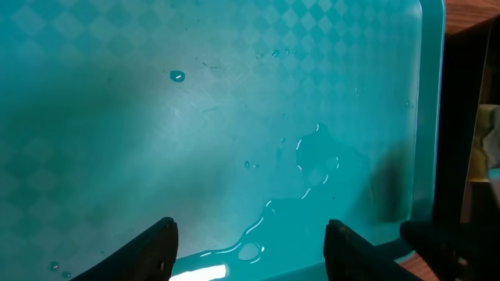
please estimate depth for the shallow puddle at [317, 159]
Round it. 23 centimetres
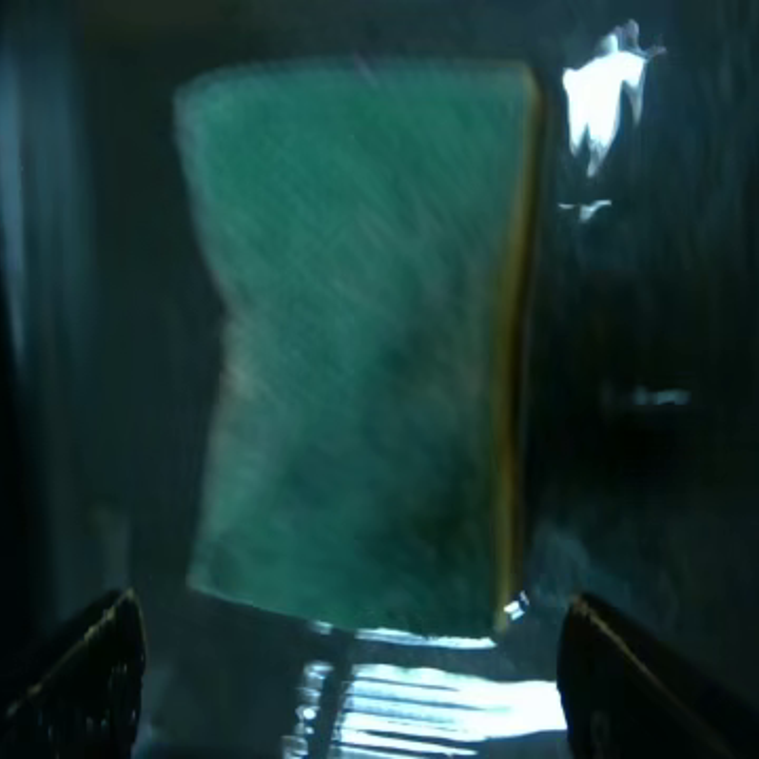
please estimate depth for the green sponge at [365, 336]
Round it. 11 centimetres
